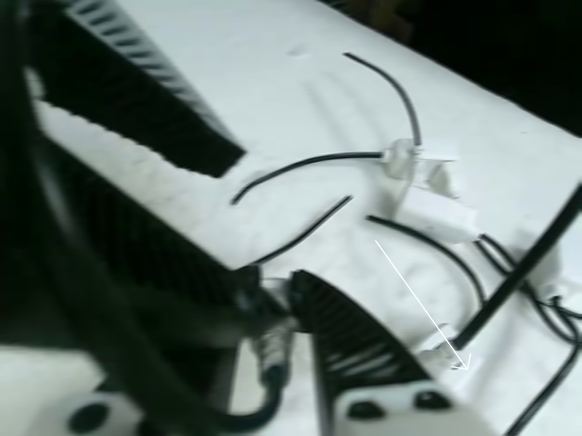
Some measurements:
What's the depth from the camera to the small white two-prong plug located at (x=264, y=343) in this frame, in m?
It's about 0.116 m away.
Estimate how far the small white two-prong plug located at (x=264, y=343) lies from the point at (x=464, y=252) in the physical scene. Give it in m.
Approximately 0.215 m.
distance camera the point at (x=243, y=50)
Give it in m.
Looks like 0.422 m.
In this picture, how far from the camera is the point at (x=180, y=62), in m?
Approximately 0.392 m.
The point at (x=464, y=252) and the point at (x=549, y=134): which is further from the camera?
The point at (x=549, y=134) lies farther out.
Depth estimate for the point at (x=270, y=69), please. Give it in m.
About 0.406 m.
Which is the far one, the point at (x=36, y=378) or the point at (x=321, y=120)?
The point at (x=321, y=120) is farther.
